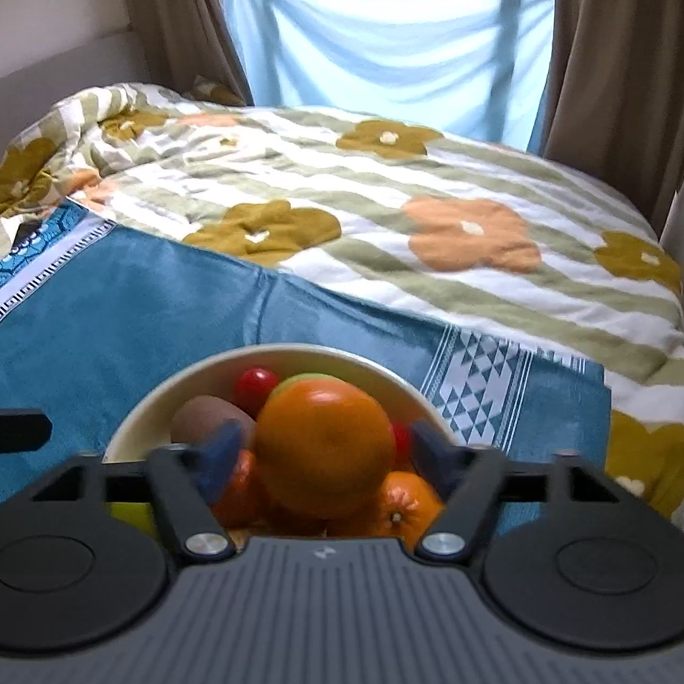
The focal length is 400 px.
Would the small red fruit @ (256, 383) need a longer hook than the big orange @ (325, 449) to pull it in to the camera?
yes
Suppose someone pokes the white bowl @ (142, 432) so it slides left in the picture; does it go away from the centre or toward the centre of the frame?
away from the centre
Considering only the small red fruit @ (256, 383) and the big orange @ (325, 449), is the small red fruit @ (256, 383) in the background or the foreground?
the background
